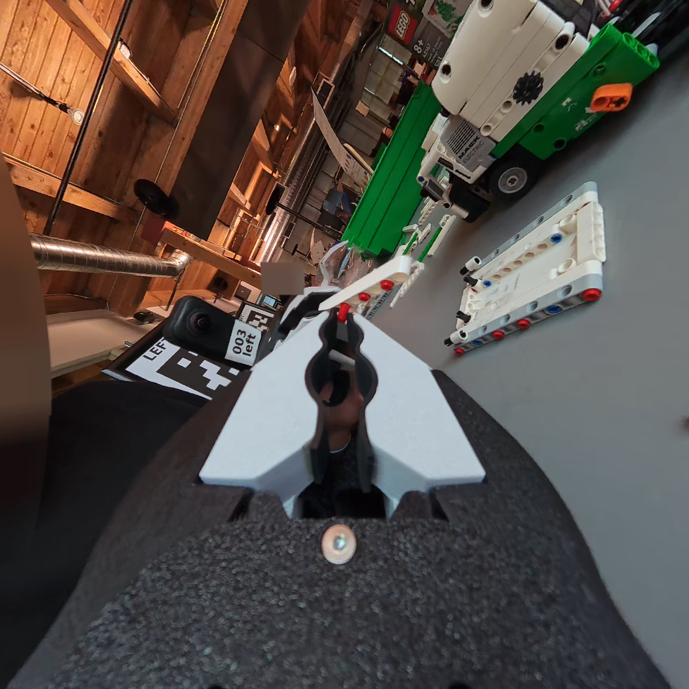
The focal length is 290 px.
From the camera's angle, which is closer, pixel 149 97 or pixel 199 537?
pixel 199 537

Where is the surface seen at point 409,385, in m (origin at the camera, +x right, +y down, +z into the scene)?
(0.020, 0.013, 0.089)

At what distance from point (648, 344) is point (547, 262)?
75 millimetres

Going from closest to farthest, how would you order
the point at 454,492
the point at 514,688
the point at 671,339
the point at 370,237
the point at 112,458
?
the point at 514,688 → the point at 454,492 → the point at 671,339 → the point at 112,458 → the point at 370,237

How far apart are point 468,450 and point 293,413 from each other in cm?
4.5

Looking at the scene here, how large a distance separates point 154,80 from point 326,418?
15.441ft

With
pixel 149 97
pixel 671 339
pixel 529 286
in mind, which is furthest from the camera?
pixel 149 97

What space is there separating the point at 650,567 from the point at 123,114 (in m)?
4.576

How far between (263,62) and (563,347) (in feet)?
16.541

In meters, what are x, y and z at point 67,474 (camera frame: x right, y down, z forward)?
(-0.209, 0.098, 0.218)

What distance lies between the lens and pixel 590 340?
117 mm

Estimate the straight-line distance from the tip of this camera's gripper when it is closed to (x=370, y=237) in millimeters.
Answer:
445

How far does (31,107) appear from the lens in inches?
90.39

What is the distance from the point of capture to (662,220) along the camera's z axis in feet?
0.367

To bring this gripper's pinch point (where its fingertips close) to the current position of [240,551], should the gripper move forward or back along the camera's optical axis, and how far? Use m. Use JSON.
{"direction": "back", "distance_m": 0.104}

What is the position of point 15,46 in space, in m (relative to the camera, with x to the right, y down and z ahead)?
(-2.325, -2.109, 2.046)

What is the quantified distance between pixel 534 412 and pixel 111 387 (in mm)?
386

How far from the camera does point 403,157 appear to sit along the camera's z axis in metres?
0.522

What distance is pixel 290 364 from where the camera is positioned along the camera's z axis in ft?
0.321

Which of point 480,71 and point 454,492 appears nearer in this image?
point 454,492

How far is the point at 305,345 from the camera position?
0.351 feet

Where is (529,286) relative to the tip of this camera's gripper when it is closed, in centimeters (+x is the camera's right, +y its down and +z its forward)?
(9.9, -1.6, 0.2)

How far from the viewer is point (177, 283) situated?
4.659 metres

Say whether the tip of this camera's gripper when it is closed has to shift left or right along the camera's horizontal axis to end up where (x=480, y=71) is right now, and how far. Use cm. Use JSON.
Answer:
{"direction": "right", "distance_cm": 7.5}

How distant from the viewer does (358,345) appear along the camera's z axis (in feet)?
0.350

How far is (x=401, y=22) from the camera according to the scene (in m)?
0.430

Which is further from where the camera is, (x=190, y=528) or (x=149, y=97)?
(x=149, y=97)
